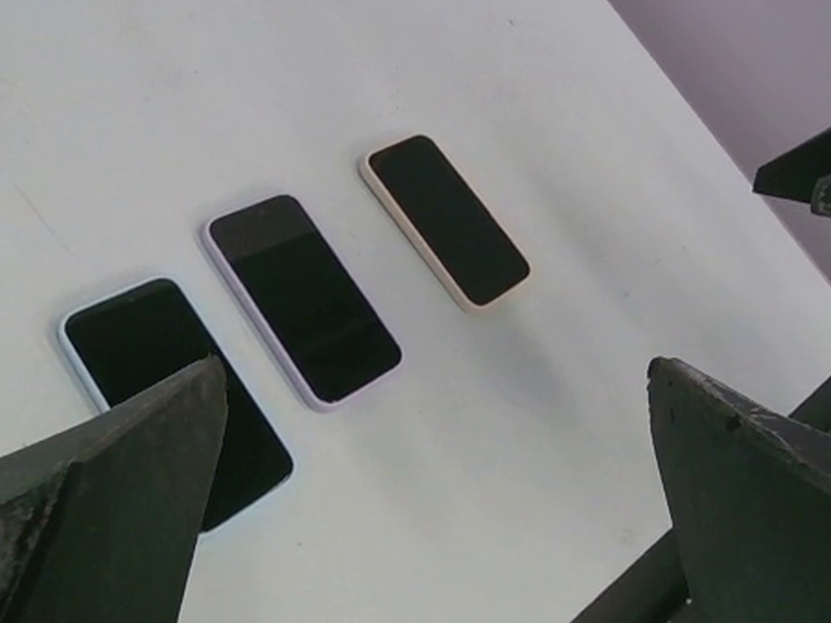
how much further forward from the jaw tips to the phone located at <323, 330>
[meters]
Around 0.196 m to go.
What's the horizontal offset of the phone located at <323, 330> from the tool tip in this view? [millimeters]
Estimate: 75 mm left.
